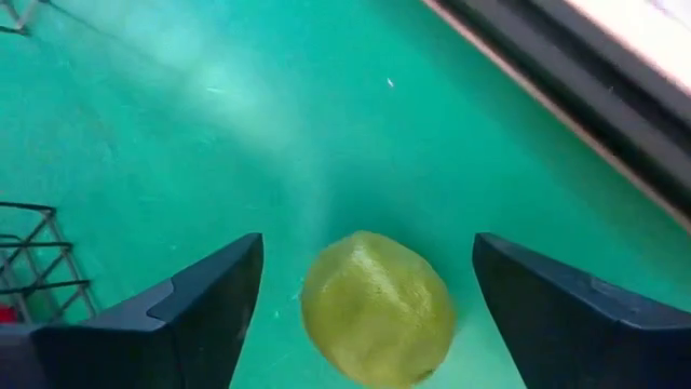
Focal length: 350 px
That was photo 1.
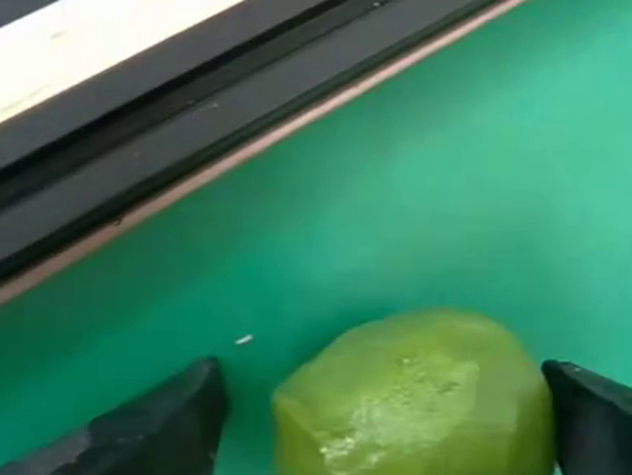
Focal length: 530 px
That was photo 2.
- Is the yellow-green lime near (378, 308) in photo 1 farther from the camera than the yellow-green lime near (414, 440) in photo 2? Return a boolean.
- true
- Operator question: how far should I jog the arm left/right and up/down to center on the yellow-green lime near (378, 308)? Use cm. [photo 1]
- left by 0.1 cm, down by 1.6 cm
